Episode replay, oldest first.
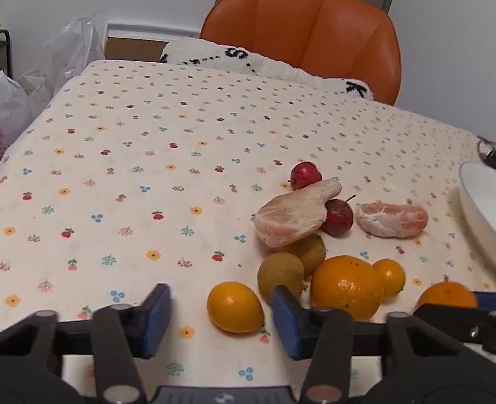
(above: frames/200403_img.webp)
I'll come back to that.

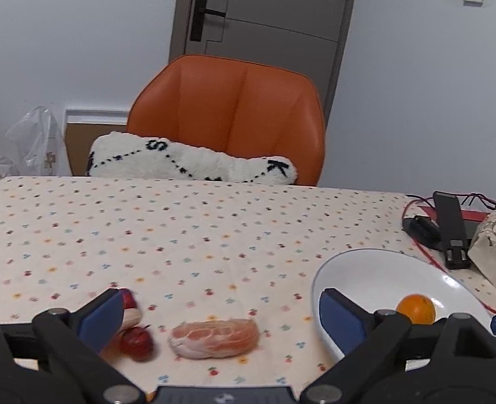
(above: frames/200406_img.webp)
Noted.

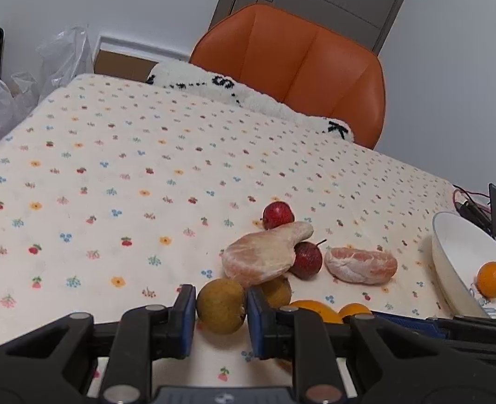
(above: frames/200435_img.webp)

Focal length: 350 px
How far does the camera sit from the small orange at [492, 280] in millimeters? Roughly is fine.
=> 296 mm.
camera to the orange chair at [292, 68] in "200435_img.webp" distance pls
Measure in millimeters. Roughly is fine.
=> 810 mm.
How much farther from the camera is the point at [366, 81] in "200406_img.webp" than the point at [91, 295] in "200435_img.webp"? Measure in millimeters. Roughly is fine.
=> 1344 mm.
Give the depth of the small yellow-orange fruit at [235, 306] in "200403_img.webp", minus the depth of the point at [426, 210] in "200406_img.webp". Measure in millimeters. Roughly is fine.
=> -432 mm.
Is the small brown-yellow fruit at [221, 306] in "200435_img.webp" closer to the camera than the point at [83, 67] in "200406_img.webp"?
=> Yes.
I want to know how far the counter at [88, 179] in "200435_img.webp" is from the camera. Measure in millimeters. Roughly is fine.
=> 232 mm.
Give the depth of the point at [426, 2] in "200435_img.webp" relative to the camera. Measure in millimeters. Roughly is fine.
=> 1323 mm.
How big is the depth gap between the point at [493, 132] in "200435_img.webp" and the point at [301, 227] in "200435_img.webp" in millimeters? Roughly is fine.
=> 755 mm.
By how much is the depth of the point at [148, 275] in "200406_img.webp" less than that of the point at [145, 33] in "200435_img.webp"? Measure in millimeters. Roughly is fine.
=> 1123 mm.
